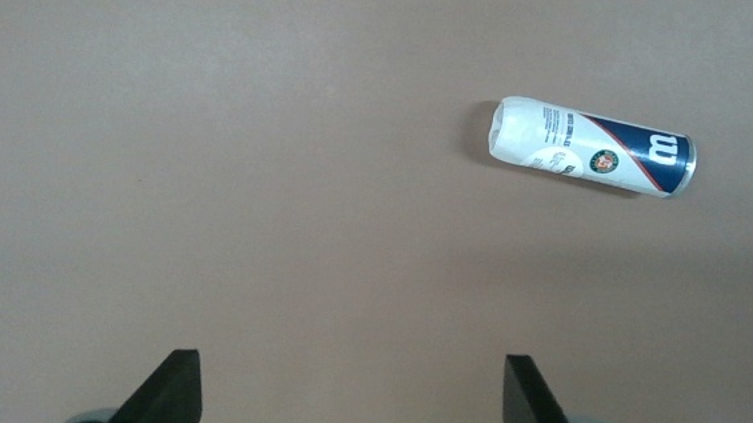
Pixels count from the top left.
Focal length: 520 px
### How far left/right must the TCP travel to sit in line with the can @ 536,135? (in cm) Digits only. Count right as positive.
17.1

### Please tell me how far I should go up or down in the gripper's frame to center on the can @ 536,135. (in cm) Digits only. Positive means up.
8.5

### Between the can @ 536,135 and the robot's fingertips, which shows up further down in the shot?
the robot's fingertips

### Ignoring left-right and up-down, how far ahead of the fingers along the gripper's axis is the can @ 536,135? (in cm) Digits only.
39.9

